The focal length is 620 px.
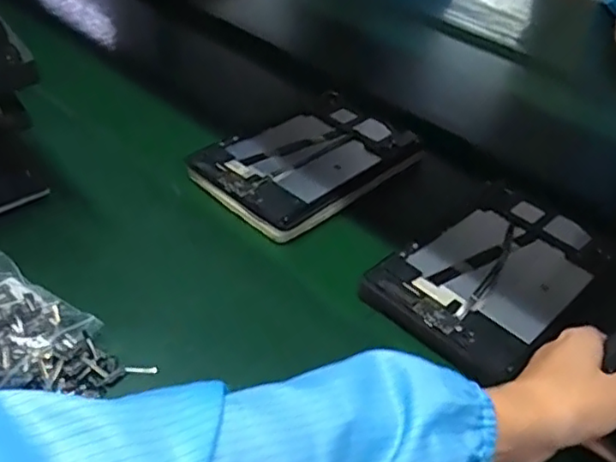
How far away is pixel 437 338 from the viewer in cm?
51.1

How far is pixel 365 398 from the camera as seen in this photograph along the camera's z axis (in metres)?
0.33

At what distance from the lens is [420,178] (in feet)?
2.51

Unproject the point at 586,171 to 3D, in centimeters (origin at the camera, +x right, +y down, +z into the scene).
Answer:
(64.1, -13.6, 142.3)

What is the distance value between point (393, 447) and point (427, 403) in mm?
29

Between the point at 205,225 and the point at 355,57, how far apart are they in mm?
989

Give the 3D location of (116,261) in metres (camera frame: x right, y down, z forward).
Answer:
(-0.204, 0.033, 0.658)

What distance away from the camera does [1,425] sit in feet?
0.82

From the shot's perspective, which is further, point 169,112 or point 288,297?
point 169,112

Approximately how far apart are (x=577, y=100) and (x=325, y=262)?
1181 millimetres

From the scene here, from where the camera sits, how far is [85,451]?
0.26 m

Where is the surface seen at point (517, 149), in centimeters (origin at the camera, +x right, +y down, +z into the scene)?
(55.5, -21.6, 164.3)

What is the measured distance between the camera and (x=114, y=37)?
1.42 m

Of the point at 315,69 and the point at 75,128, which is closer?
the point at 75,128

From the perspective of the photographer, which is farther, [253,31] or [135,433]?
[253,31]

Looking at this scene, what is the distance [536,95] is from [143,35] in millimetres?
1038

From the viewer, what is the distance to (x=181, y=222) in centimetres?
67.3

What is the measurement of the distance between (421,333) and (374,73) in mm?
1158

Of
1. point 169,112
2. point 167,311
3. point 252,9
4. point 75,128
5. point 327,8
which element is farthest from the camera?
point 327,8

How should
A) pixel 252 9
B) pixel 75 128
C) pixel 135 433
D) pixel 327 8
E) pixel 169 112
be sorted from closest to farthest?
pixel 135 433, pixel 75 128, pixel 169 112, pixel 252 9, pixel 327 8

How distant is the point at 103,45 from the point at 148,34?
0.389 feet

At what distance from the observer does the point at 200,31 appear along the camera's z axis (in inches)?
54.46

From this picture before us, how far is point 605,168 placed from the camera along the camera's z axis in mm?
1374
